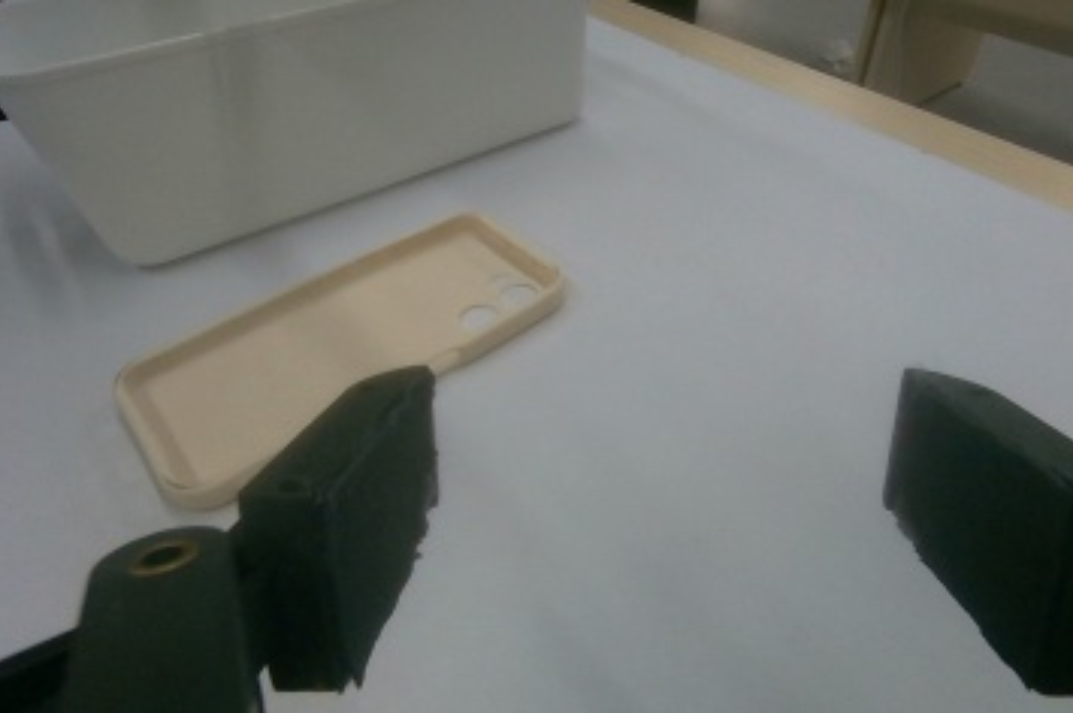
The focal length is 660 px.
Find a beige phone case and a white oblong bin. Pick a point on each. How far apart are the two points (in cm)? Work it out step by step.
Beige phone case: at (433, 297), depth ≈ 29.1 cm
White oblong bin: at (216, 113), depth ≈ 27.9 cm
Offset in the image plane ≈ 12.0 cm
Depth offset = 29.1 − 27.9 = 1.2 cm
Distance = √(offset in the image plane² + depth offset²) = √(12.0² + 1.2²) = 12.1 cm
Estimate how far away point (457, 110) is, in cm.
34.6
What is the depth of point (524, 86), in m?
0.362
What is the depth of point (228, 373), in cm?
25.9
